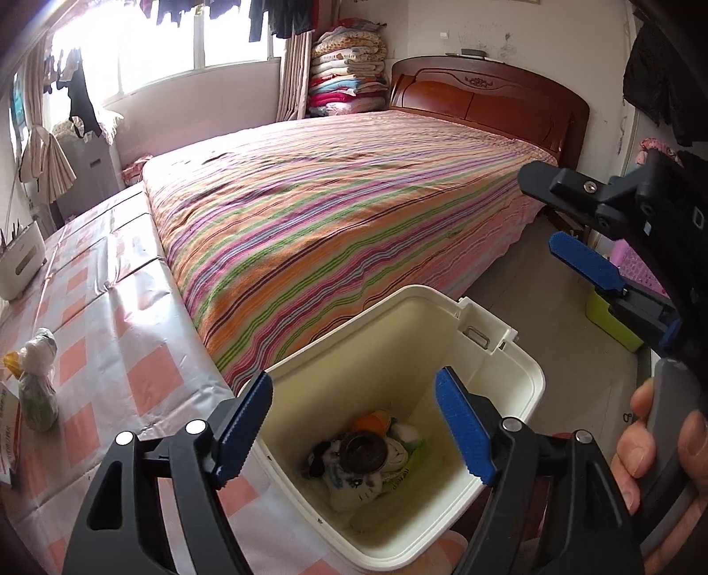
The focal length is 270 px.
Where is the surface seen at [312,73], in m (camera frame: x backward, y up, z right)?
(-1.987, 2.269, -0.412)

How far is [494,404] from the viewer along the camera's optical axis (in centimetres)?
23.4

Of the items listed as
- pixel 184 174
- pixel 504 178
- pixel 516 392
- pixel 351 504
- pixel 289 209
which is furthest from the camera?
pixel 504 178

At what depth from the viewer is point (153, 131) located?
5.080ft

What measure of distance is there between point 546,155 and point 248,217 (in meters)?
1.760

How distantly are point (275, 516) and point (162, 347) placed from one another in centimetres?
18.4

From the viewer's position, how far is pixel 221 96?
180.4cm

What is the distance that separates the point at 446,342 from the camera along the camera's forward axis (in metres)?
0.270

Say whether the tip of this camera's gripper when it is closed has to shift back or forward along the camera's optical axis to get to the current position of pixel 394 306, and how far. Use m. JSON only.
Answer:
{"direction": "forward", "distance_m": 0.129}

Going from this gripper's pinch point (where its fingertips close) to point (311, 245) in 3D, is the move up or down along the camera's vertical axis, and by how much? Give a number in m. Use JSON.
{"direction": "up", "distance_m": 0.102}

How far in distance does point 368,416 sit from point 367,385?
0.241 feet

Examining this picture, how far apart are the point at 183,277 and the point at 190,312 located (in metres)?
0.062

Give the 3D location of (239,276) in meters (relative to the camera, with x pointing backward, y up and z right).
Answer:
(-0.288, 0.027, -0.129)

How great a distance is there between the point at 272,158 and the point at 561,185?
2.320 feet

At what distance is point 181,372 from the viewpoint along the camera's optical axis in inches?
7.64

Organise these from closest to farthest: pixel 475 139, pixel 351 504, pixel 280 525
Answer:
1. pixel 280 525
2. pixel 351 504
3. pixel 475 139

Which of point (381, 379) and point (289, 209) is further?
point (289, 209)

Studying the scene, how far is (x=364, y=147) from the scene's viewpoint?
72.3 centimetres

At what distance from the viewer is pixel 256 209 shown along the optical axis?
39.5 cm

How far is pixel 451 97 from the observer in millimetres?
1576

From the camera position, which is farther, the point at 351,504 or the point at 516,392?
the point at 351,504

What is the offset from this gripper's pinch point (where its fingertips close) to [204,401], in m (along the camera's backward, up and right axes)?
(-0.047, -0.044, -0.116)

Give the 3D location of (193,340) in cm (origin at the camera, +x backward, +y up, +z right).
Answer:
(-22.7, -3.8, -15.4)

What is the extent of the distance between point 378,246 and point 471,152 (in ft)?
2.600

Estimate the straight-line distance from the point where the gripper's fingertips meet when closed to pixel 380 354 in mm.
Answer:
143

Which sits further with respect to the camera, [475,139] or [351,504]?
[475,139]

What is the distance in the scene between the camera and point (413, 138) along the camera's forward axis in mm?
958
